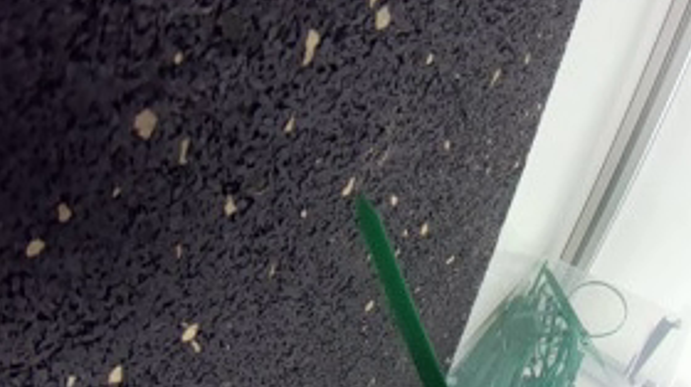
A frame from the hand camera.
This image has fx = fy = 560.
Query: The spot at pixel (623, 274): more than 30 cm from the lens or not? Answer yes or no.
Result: yes
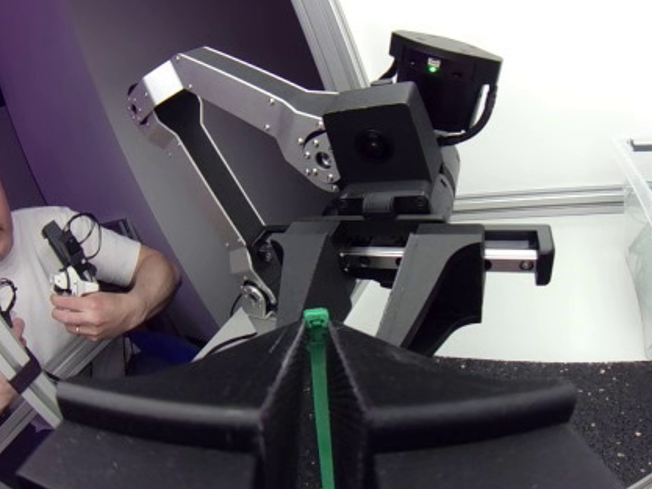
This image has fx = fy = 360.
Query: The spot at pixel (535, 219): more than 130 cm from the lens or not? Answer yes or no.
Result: no
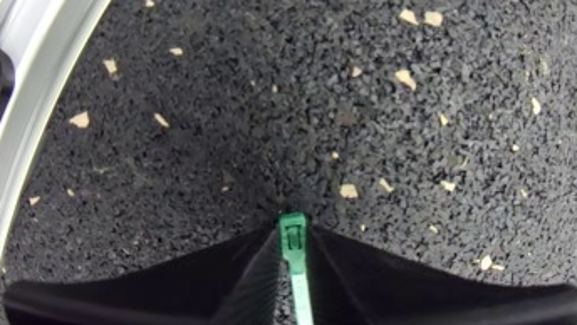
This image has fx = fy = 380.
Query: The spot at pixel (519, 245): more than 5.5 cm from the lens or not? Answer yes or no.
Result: yes
